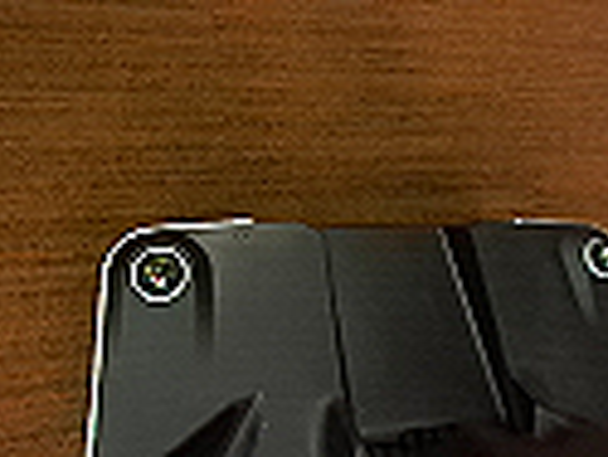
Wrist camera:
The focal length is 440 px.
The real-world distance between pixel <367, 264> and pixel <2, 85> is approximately 68.6 centimeters.
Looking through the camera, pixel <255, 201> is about 79.5 centimeters away.
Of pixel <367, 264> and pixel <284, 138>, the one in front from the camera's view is pixel <367, 264>.
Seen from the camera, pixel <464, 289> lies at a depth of 54.0 centimeters.
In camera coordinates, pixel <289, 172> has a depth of 82.2 centimeters.
